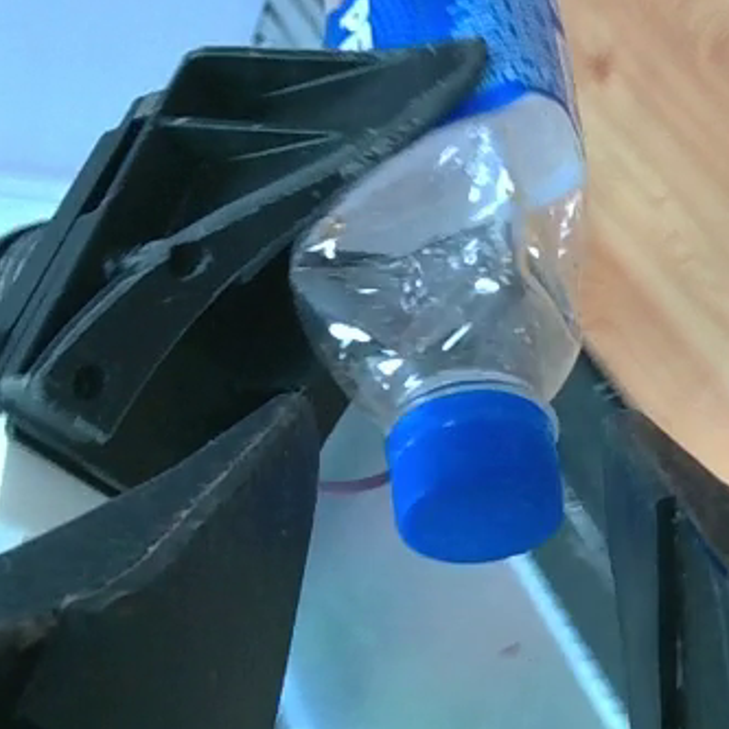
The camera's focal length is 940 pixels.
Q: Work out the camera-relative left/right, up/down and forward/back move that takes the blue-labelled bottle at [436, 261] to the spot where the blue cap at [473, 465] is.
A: Right by 0.8 cm, down by 3.4 cm, back by 2.7 cm.
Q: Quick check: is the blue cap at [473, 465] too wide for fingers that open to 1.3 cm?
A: Yes.
